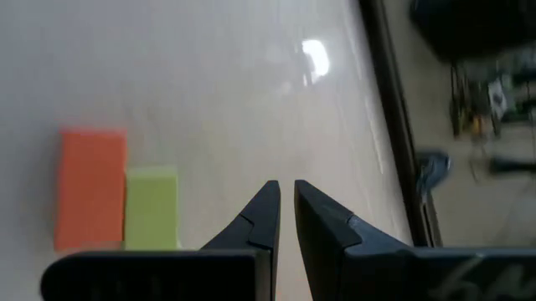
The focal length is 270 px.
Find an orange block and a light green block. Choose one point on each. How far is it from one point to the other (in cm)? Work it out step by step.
Orange block: pixel (90, 188), depth ~ 13.8 cm
Light green block: pixel (151, 206), depth ~ 15.3 cm
Offset in the image plane ~ 2.7 cm
Depth offset = 15.3 - 13.8 = 1.5 cm
Total distance = sqrt(offset in the image plane**2 + depth offset**2) = sqrt(2.7**2 + 1.5**2) = 3.1 cm
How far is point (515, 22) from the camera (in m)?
1.667
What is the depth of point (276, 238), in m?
0.066
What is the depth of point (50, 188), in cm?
13.9
